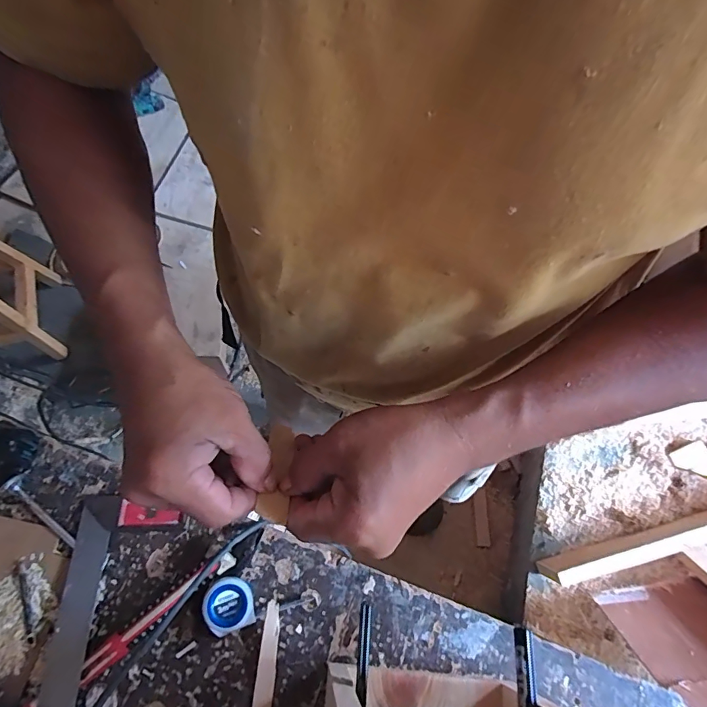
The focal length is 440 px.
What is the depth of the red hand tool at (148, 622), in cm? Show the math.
Edges: (80, 677), (220, 561)
Real size parallel to the image plane ~ 19.7 cm
Size in pixels = sqrt((220 - 80)**2 + (677 - 561)**2) = 182 px
Depth = focal length * real size / size in pixels = 440 * 19.7 / 182 = 47.6 cm
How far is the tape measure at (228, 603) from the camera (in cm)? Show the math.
Edges: (223, 577), (223, 637)
Real size parallel to the image plane ~ 6.6 cm
Size in pixels = 637 - 577 = 60 px
Depth = focal length * real size / size in pixels = 440 * 6.6 / 60 = 48.4 cm
